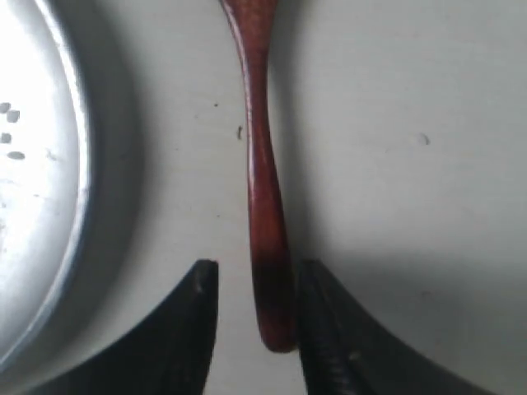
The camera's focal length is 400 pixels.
(1) As a diptych made by cutting this image in two, which panel shows the part of the plate @ (44, 127), right or left?
Solution: left
(2) If an object sitting exactly at the photo's centre swapped places with the plate @ (44, 127), which way would that object move, right or left?
Solution: left
